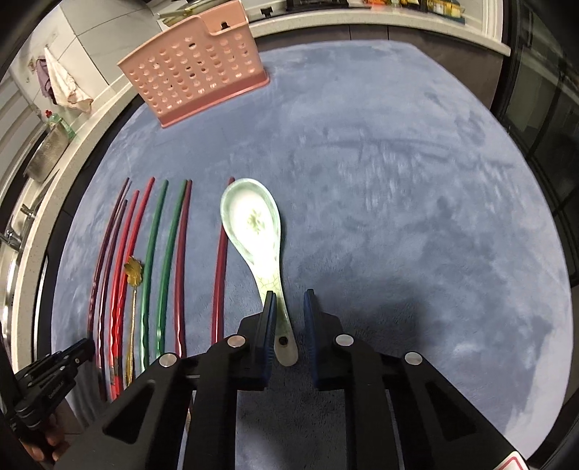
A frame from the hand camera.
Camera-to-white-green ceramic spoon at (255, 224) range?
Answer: approx. 154 mm
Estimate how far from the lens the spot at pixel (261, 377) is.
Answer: approx. 65 mm
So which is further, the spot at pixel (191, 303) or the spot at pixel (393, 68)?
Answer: the spot at pixel (393, 68)
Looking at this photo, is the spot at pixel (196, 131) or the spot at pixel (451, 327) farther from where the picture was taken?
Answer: the spot at pixel (196, 131)
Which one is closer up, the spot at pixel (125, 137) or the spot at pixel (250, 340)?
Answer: the spot at pixel (250, 340)
